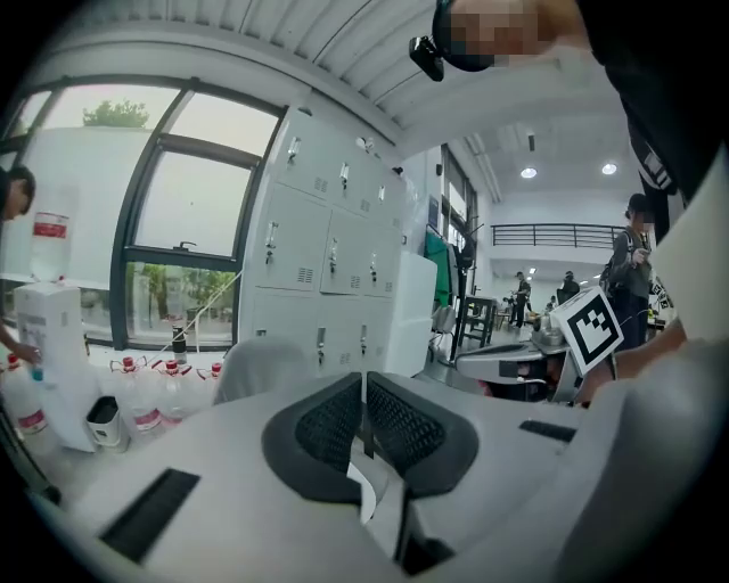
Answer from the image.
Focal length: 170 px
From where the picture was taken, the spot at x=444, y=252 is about 6.3 feet away.
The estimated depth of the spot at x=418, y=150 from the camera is 5.8 feet.
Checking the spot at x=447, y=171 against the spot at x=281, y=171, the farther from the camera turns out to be the spot at x=447, y=171.
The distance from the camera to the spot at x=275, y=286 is 2.2 feet.
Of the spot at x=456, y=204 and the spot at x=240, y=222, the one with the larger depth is the spot at x=456, y=204.
